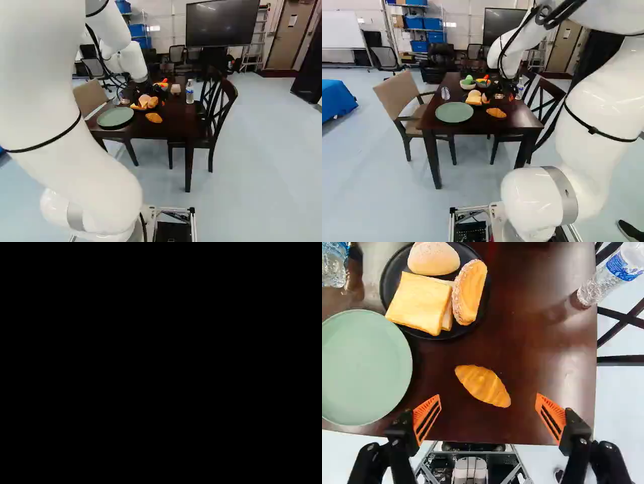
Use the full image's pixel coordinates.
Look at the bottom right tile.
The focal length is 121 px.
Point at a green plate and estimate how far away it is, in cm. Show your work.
Pixel: (365, 368)
Opposite edges: (367, 310), (367, 424)
Apparent size = 424 − 310 = 114 px
True size ≈ 25.0 cm
Depth = focal length × true size / apparent size = 121 × 25.0 / 114 = 26.5 cm
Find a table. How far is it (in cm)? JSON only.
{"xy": [543, 271], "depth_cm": 31.4}
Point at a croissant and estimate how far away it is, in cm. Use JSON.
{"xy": [483, 385], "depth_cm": 24.6}
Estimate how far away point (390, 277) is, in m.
0.278
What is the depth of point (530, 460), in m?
1.031
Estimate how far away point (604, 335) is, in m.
0.493
